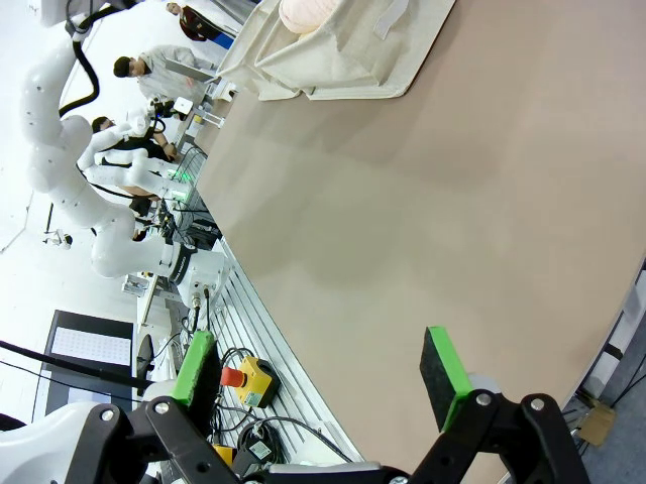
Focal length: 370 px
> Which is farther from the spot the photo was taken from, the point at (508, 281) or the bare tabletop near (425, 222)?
the bare tabletop near (425, 222)
